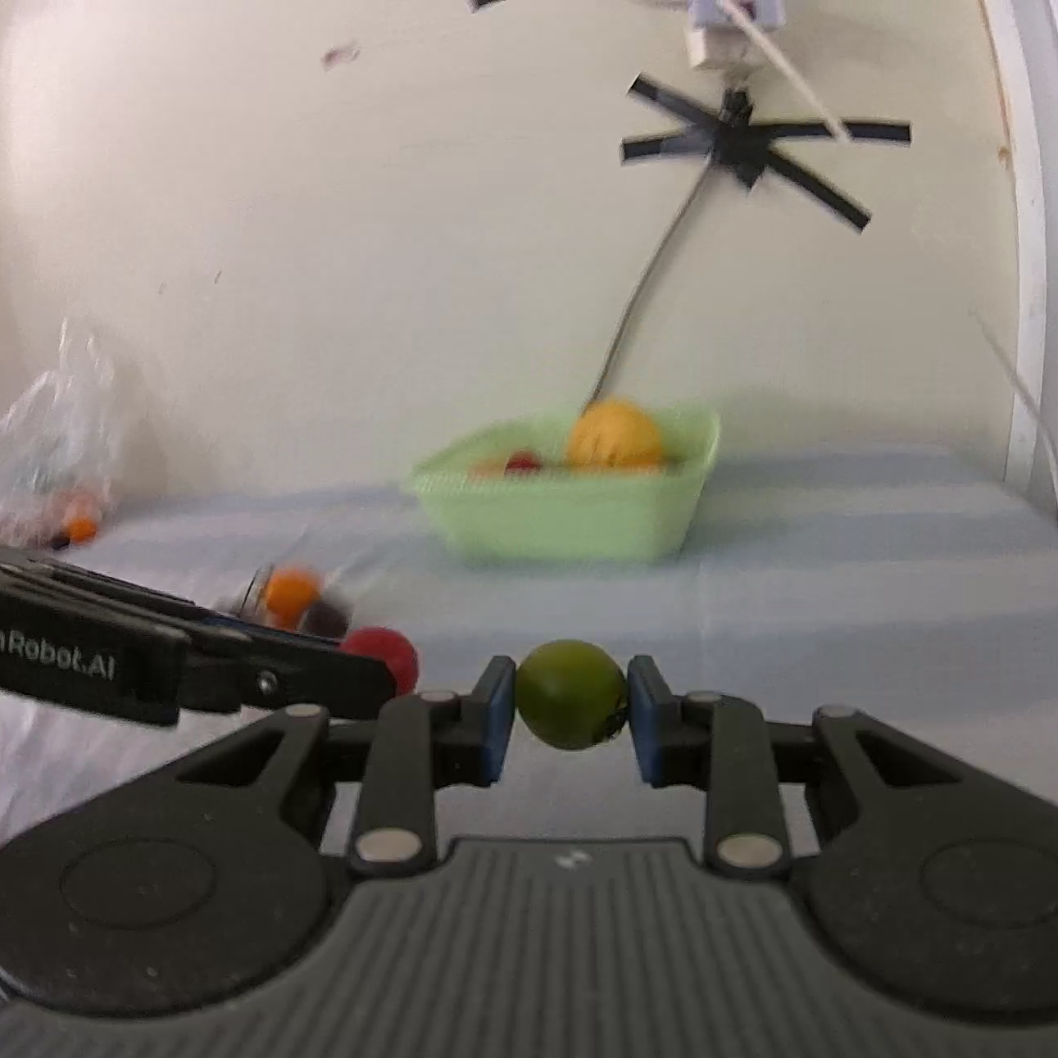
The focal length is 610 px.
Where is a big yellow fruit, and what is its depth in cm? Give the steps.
Position in the image: (613, 435)
Edges: (569, 435), (661, 435)
Size in the image = 661 - 569 = 92 px
Real size: about 6.1 cm
Distance from the camera = focal length * real size / size in the image = 610 * 6.1 / 92 = 40.4 cm
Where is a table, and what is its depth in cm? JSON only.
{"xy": [869, 624], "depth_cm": 23.4}
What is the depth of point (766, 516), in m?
0.350
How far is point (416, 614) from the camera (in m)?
0.292
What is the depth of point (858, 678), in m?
0.204
